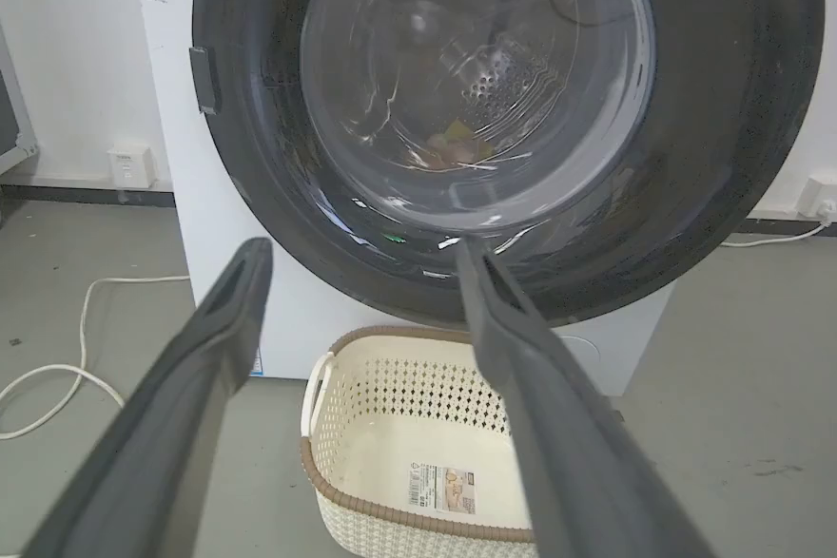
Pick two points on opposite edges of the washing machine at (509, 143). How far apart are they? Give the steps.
Physical span: about 59.2 cm
Edges: (166, 143), (792, 143)
Span in the image = 792 - 166 = 626 px
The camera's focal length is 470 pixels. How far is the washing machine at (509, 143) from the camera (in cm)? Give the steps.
Distance from the camera = focal length * physical span / span in the image = 470 * 59.2 / 626 = 44.4 cm
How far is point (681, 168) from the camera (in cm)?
44.2
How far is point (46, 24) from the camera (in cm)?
99.7
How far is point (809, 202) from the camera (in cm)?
109.3
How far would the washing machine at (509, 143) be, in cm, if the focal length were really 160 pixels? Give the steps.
Distance from the camera = focal length * physical span / span in the image = 160 * 59.2 / 626 = 15.1 cm
